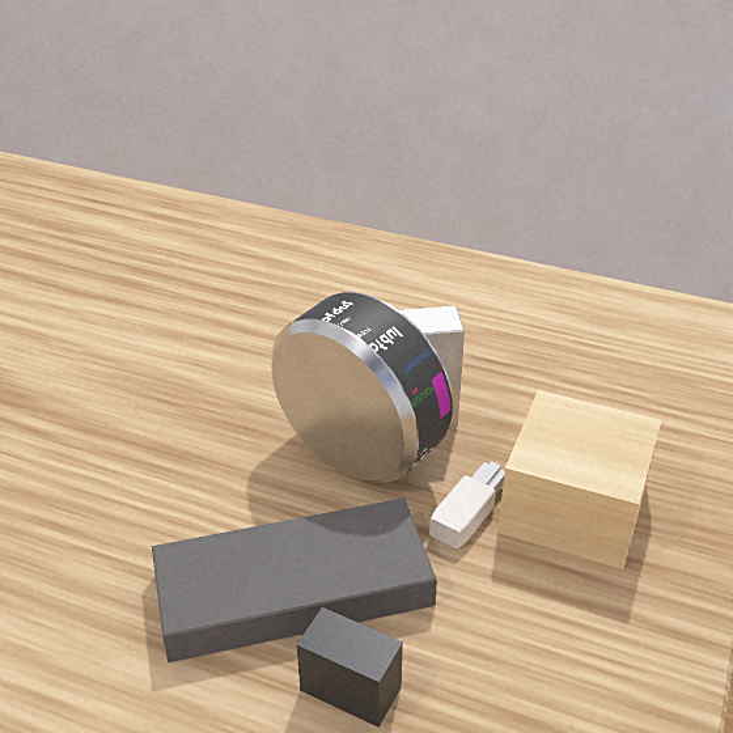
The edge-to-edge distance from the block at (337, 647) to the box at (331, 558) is 1 cm.
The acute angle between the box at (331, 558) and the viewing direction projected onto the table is 76 deg.
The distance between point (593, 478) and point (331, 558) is 11 cm.
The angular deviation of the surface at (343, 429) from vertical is 0 deg.
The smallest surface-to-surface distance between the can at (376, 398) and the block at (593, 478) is 3 cm.
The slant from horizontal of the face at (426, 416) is 77 deg.
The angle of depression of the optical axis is 39 deg.
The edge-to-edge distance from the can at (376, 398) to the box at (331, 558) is 1 cm.
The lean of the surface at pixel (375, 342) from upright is 68 deg.
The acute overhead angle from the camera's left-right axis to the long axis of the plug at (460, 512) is 56 deg.
